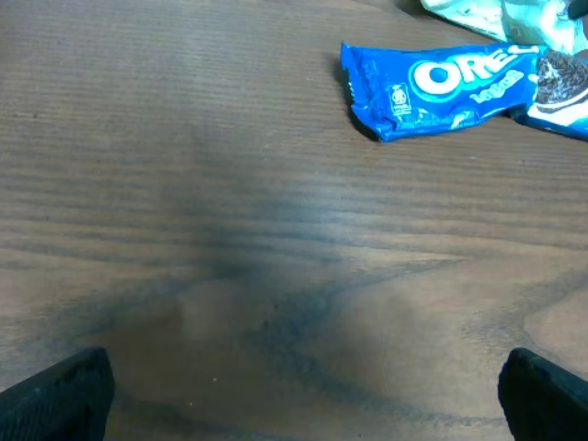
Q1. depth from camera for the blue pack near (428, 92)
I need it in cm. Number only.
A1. 21.6

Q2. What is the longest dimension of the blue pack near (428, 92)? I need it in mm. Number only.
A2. 106

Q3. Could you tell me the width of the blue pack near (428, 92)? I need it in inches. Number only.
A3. 1.9

